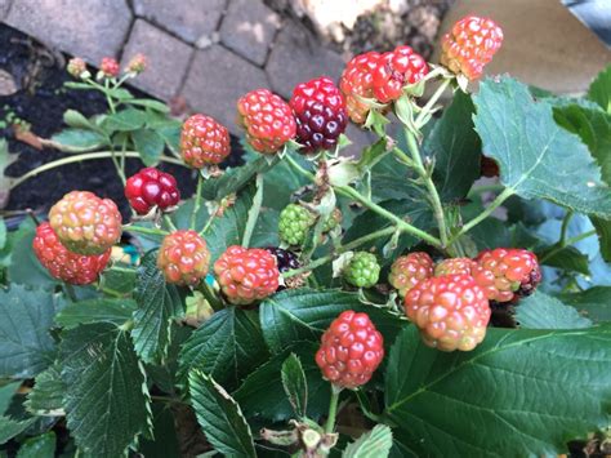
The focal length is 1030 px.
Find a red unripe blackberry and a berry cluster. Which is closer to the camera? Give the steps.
Red unripe blackberry: at (449, 311), depth ≈ 27.3 cm
Berry cluster: at (379, 79), depth ≈ 30.5 cm
Depths: 27.3 < 30.5
Closer: red unripe blackberry
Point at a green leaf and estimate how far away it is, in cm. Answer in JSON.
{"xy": [315, 316], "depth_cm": 32.6}
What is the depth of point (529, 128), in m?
0.36
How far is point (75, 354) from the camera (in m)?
0.33
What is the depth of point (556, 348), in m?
0.30
